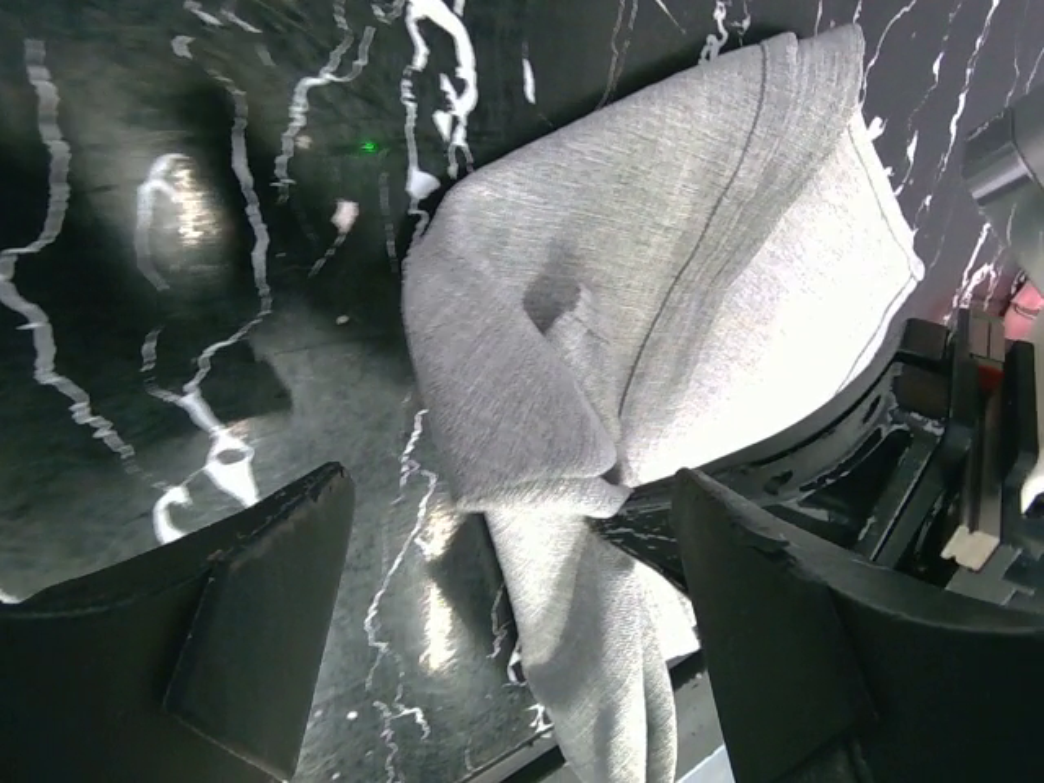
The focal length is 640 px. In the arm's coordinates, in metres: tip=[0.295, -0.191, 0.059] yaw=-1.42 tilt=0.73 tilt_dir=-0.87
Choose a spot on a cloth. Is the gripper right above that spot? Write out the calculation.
Cloth: at (658, 284)
Going straight down, the gripper lands at: (498, 465)
Error right in the picture ≈ 0.089 m
Error up in the picture ≈ 0.019 m
Picture right, in the arm's axes = (cos(yaw), sin(yaw)) = (cos(-1.42), sin(-1.42)) = (0.150, -0.989)
Picture up, in the arm's axes = (-sin(yaw), cos(yaw)) = (0.989, 0.150)
Move = error right × picture right + error up × picture up = 0.089 × (0.150, -0.989) + 0.019 × (0.989, 0.150) = (0.032, -0.085) m
New position = tip + move = (0.295, -0.191) + (0.032, -0.085) = (0.327, -0.276) m
Length of the move = √(0.032² + (-0.085)²) = 0.091 m
Lined up (within 0.02 m)? 0.091 ≥ 0.02, so no
